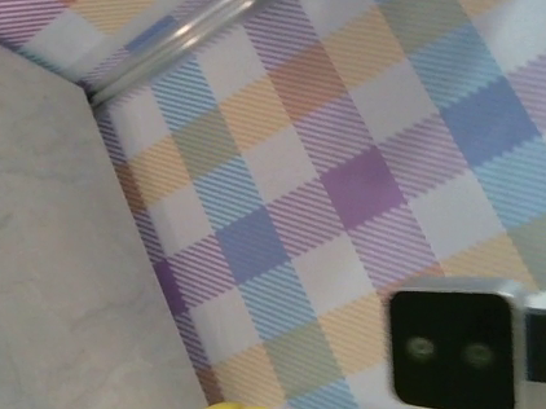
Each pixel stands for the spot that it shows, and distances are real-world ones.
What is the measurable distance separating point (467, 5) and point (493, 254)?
325mm

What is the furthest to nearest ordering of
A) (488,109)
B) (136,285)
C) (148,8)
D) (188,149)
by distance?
1. (188,149)
2. (148,8)
3. (488,109)
4. (136,285)

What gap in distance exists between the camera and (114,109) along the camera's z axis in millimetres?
837

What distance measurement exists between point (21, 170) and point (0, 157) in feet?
0.087

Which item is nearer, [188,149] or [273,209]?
[273,209]

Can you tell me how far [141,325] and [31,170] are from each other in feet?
0.713

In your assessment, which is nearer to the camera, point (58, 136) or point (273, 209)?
point (58, 136)

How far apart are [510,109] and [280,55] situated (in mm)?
320

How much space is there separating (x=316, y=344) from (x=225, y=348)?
134mm

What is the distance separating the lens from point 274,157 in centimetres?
74.8

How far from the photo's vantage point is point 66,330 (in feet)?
1.528

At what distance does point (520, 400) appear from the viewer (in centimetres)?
15.5

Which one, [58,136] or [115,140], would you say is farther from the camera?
[115,140]

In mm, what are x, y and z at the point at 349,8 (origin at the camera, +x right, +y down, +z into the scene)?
(107, -274, 743)

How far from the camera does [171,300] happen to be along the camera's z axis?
0.762 m

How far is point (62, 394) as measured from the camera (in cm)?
42.0

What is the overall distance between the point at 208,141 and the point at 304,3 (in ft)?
0.799

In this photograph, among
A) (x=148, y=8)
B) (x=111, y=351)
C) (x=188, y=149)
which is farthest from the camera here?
(x=188, y=149)

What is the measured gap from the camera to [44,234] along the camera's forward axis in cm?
51.0

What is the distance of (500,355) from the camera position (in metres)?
0.158

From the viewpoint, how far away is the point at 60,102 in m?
0.681

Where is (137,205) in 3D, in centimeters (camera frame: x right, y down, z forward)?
(-21.6, 0.1, 80.2)

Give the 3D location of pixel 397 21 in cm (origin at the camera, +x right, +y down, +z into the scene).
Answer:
(16.8, -24.8, 72.1)
